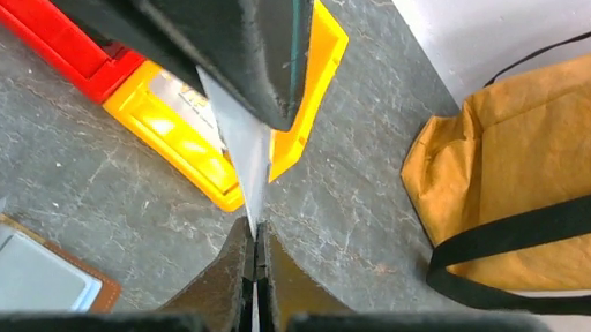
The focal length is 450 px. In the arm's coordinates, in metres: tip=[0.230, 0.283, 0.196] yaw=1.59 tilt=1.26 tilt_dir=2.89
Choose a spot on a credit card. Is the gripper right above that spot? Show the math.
Credit card: at (240, 152)
Where the gripper would land: (77, 266)
Gap right in the image ≈ -0.028 m, after correcting for the viewing angle (in raw pixels, the point is right of the landing spot)
Gap up in the image ≈ 0.013 m
Image right, in the arm's axes = (cos(yaw), sin(yaw)) = (cos(1.59), sin(1.59)) = (-0.019, 1.000)
Image up, in the arm's axes = (-sin(yaw), cos(yaw)) = (-1.000, -0.019)
Move = gap right × image right + gap up × image up = -0.028 × (-0.019, 1.000) + 0.013 × (-1.000, -0.019) = (-0.012, -0.028) m
New position = tip + move = (0.230, 0.283) + (-0.012, -0.028) = (0.218, 0.255) m
Distance to move = √((-0.012)² + (-0.028)²) = 0.030 m
Lined up (within 0.02 m)? 0.030 ≥ 0.02, so no
